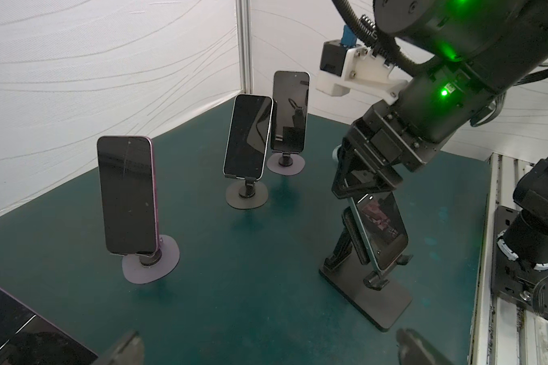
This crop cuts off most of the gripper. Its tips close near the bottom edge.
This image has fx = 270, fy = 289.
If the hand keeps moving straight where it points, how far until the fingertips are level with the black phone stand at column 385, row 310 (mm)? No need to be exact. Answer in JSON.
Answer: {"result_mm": 185}
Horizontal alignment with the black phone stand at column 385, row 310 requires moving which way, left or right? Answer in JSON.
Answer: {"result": "right"}
